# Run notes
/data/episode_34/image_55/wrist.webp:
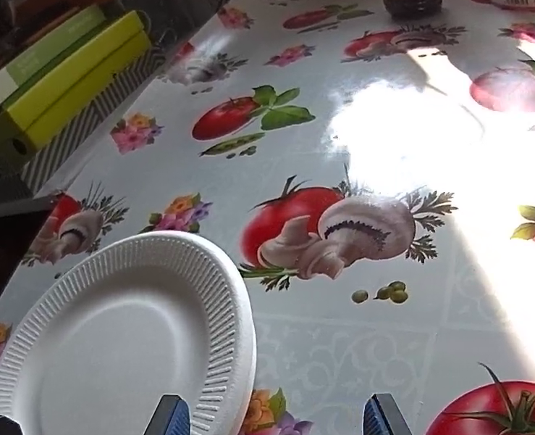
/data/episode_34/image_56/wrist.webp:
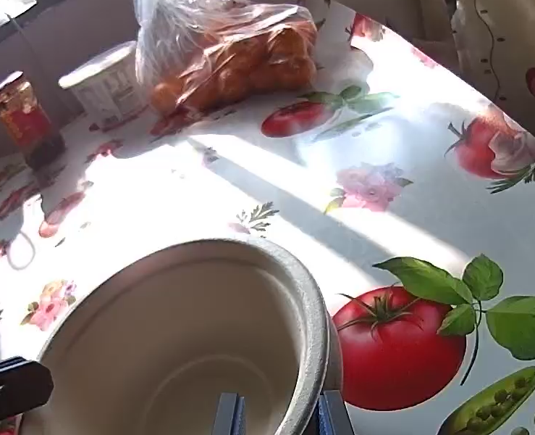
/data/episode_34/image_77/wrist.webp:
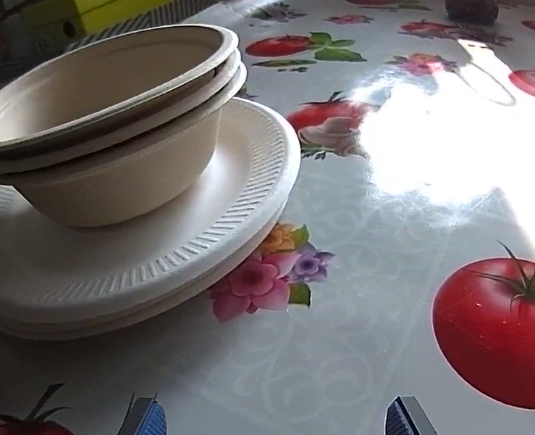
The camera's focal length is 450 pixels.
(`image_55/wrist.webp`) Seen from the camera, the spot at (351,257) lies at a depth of 0.22 metres.
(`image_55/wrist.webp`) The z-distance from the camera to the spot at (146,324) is 0.22 metres.
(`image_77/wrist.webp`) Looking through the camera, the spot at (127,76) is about 0.23 metres away.
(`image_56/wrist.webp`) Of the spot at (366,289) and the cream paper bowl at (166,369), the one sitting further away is the spot at (366,289).
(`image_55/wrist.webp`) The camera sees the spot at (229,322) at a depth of 0.18 metres.
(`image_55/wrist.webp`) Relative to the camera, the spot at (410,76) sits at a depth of 0.33 metres.
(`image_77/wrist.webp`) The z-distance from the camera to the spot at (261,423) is 0.12 metres.
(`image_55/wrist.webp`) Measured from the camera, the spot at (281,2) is 0.63 metres away.
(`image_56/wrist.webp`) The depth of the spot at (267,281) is 0.17 metres.
